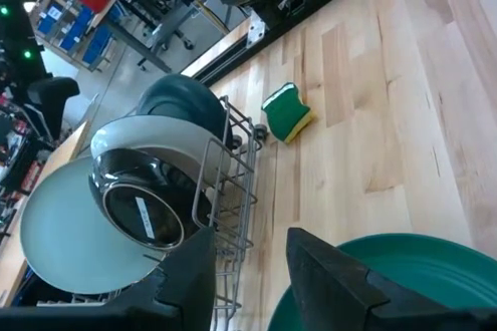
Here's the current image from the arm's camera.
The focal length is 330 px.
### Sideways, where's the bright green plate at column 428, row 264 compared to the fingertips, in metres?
right: 0.173

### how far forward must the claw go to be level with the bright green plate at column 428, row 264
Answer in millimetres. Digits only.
151

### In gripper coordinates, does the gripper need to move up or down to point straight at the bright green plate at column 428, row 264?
down

